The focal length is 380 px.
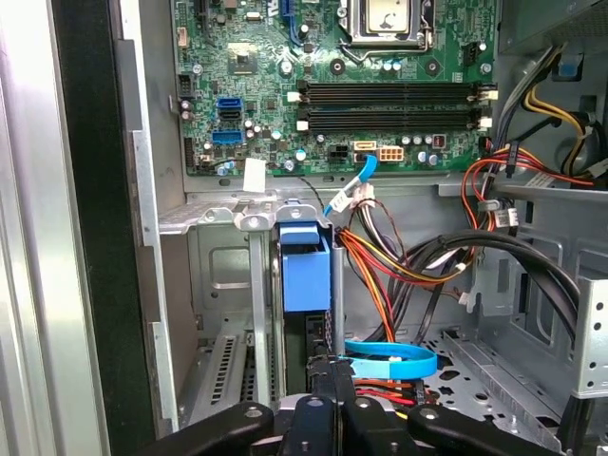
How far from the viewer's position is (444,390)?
264mm

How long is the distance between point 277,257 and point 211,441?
0.301 ft

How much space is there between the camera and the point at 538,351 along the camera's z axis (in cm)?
26.3

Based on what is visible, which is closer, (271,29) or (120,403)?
(120,403)

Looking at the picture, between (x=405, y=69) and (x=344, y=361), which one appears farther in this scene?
(x=405, y=69)

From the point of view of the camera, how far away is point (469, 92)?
296 mm

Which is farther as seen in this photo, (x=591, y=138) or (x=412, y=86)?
(x=591, y=138)

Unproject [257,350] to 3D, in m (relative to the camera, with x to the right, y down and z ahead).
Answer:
(-0.022, 0.056, 0.178)

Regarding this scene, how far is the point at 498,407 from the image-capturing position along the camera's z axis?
244 millimetres

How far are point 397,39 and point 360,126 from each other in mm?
71

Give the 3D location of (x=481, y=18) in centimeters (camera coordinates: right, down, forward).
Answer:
(14.0, -16.9, 29.3)

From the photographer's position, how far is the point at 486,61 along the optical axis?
0.980 ft

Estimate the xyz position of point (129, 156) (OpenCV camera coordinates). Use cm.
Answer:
(-6.6, -2.9, 14.2)

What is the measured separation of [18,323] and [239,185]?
185mm

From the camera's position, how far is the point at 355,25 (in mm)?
283

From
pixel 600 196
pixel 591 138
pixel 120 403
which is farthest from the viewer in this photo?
pixel 591 138

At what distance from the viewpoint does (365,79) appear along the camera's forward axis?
11.52 inches

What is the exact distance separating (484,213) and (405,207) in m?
0.06

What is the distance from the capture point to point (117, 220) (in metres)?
0.14

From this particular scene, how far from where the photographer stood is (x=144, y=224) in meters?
0.15

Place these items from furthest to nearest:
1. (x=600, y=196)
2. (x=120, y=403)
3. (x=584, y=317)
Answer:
(x=600, y=196) > (x=584, y=317) > (x=120, y=403)

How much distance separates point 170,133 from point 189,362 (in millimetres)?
168

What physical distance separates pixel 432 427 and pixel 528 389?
0.714 ft
